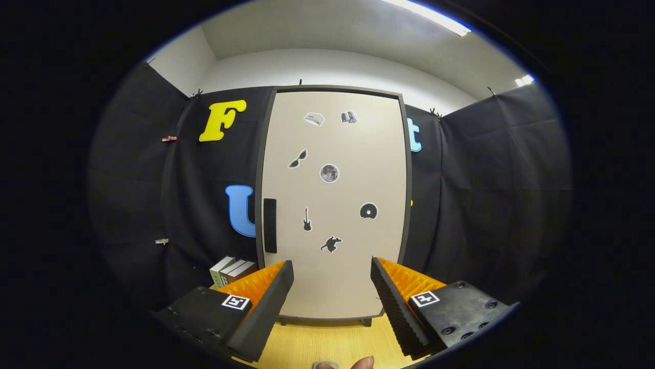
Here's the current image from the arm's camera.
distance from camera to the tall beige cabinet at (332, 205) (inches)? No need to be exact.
15 inches
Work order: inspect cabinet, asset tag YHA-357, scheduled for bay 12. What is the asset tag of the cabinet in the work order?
The cabinet's asset tag is YHA-357.
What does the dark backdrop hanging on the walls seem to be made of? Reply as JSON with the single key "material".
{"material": "fabric"}
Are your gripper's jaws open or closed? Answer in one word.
Open
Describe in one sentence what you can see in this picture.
A beige cabinet-like panel decorated with stickers stands in front of black curtains with large colourful letters on them, while the two jaws of a gripper reach in from below.
